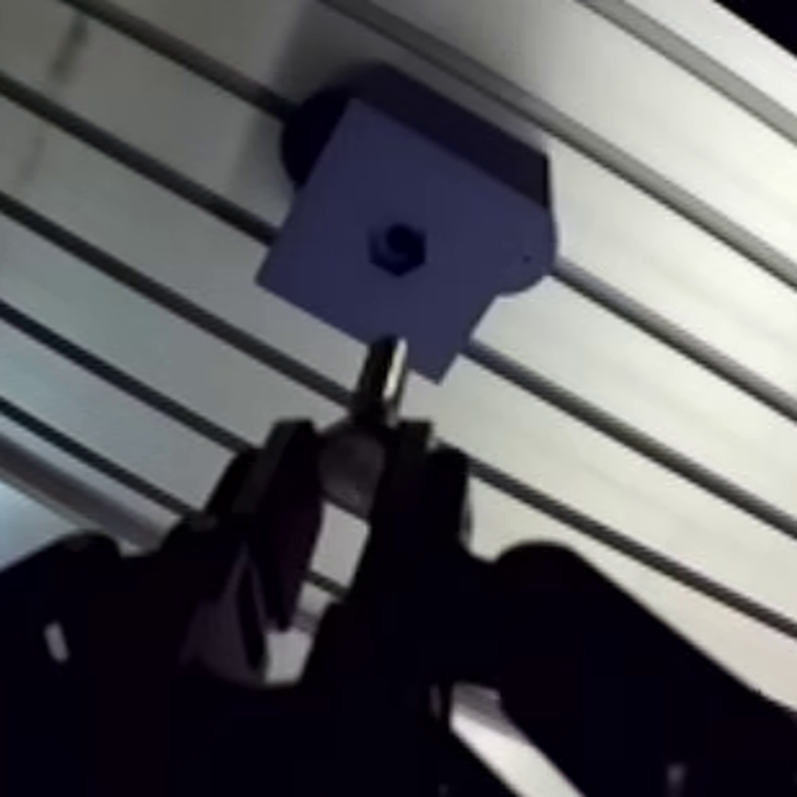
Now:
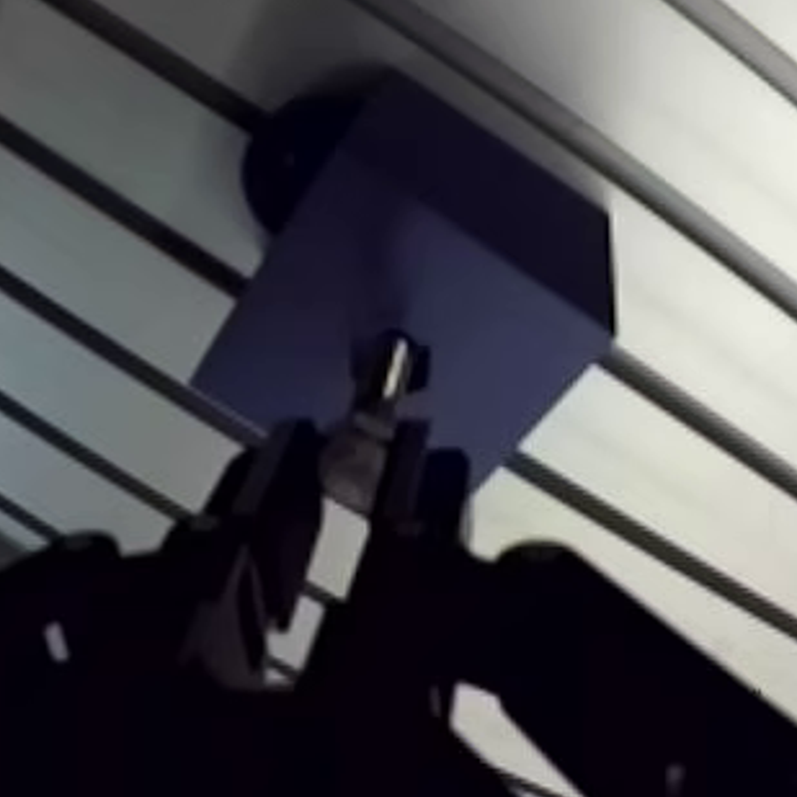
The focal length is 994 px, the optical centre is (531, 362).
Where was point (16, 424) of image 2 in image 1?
[98, 378]
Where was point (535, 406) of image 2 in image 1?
[501, 272]
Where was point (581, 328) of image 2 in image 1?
[528, 210]
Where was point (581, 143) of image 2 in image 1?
[526, 107]
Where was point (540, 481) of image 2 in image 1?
[520, 382]
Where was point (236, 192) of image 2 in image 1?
[275, 165]
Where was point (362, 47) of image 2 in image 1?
[362, 50]
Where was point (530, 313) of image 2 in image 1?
[491, 202]
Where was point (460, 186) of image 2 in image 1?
[438, 127]
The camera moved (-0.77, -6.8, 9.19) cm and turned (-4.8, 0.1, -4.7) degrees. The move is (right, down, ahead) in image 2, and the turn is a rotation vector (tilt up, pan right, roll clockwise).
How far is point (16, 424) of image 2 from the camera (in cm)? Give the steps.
Match in image 1: (98, 378)
Lens distortion: too large to triangulate
Depth ≈ 33.2 cm
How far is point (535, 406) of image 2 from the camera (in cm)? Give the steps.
Match in image 1: (501, 272)
Lens distortion: small
Corrected for the turn = (501, 272) rotated by (4.8, -0.1, 4.7) degrees = (510, 185)
Parallax in y = 185 - 406 = -221 px
Pixels from centre = 185 - 362 = -177 px
Depth = (focal length * move down - pixels from centre * move ahead) / parallax = (994 * (-6.8) - (-177) * 9.19) / (-221) = (-6759.2 - (-1626.63)) / (-221) = -5132.57 / (-221) = 23.2 cm
